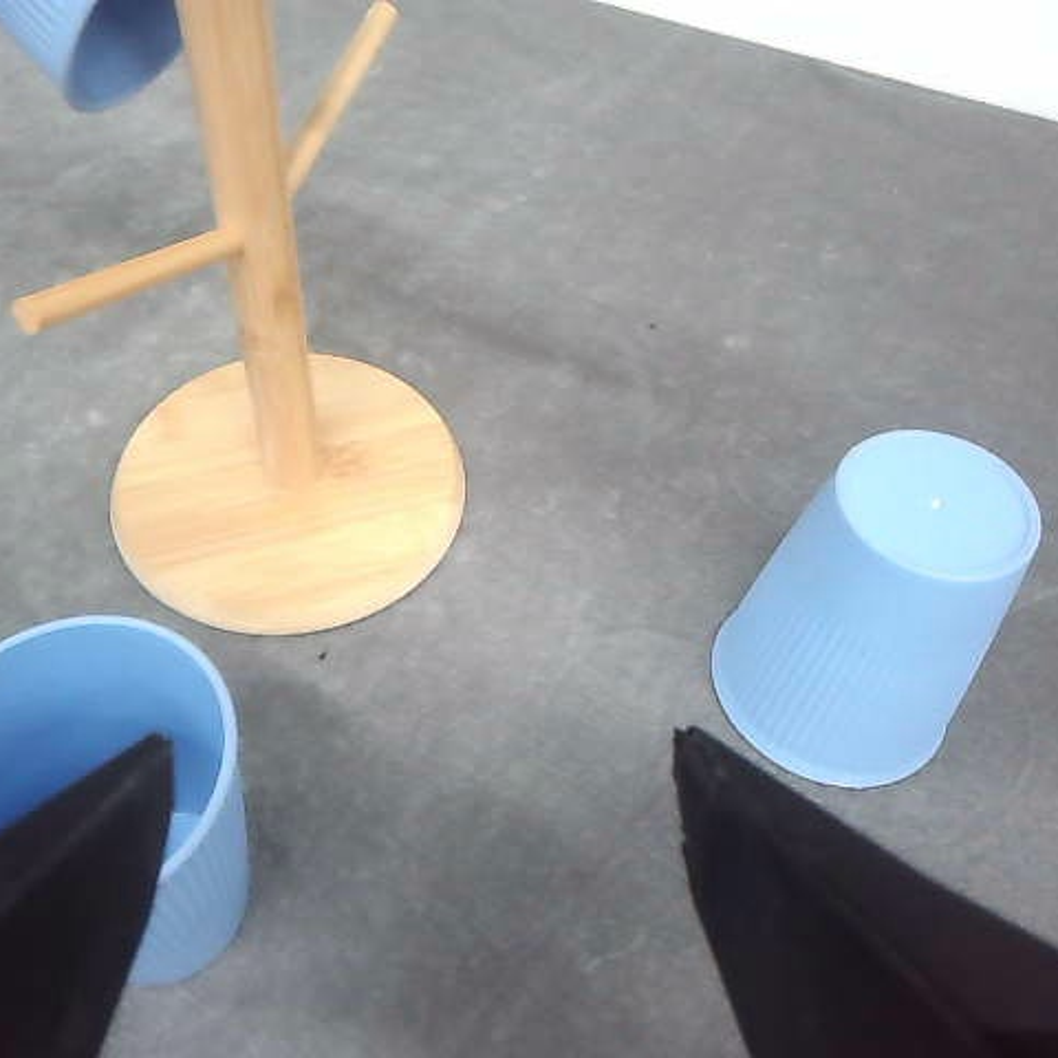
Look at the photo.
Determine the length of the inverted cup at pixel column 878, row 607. About 0.128m
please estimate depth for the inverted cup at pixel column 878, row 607 About 0.293m
